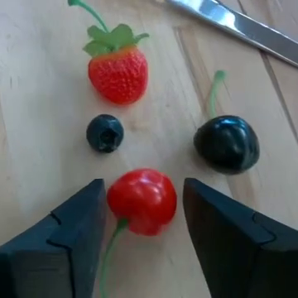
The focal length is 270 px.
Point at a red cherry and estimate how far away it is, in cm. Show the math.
Position in the image: (143, 201)
Edge pixels: (122, 175), (167, 224)
Size in pixels = √((167 - 122)² + (224 - 175)²) = 67 px
Physical size ≈ 2.5 cm
Distance = focal length × physical size / size in pixels = 270 × 2.5 / 67 = 10.1 cm
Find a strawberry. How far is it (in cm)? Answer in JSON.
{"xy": [118, 71], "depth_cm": 10.7}
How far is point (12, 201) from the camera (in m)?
0.103
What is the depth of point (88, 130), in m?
0.108
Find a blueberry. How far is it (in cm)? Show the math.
Position in the image: (105, 133)
Edge pixels: (105, 114), (105, 152)
Size in pixels = 152 - 114 = 38 px
Physical size ≈ 1.5 cm
Distance = focal length × physical size / size in pixels = 270 × 1.5 / 38 = 10.7 cm
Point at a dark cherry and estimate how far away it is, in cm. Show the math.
Position in the image: (227, 143)
Edge pixels: (193, 139), (239, 117)
Size in pixels = √((239 - 193)² + (139 - 117)²) = 51 px
Physical size ≈ 2.0 cm
Distance = focal length × physical size / size in pixels = 270 × 2.0 / 51 = 10.6 cm
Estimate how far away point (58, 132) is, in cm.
11.2
